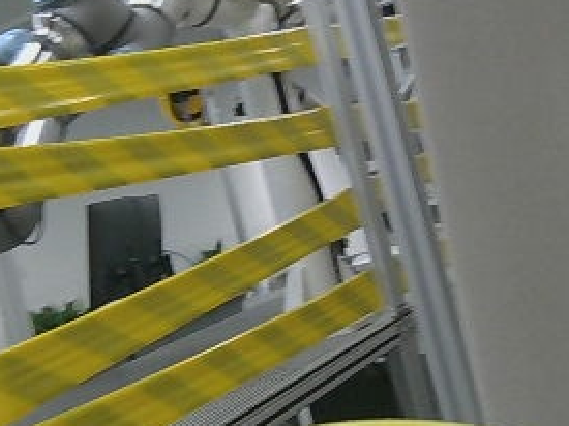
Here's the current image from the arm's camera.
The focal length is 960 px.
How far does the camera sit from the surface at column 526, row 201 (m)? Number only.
0.764
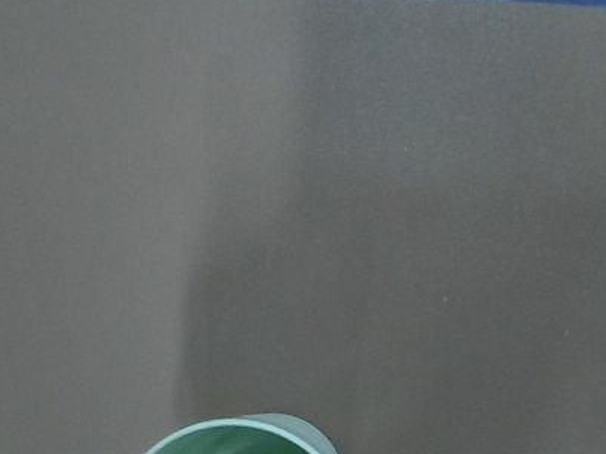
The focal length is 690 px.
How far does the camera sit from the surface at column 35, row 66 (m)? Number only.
0.316
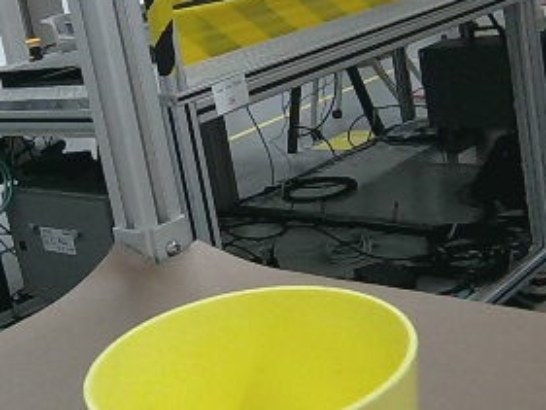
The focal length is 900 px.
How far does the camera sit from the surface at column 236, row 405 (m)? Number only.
0.254
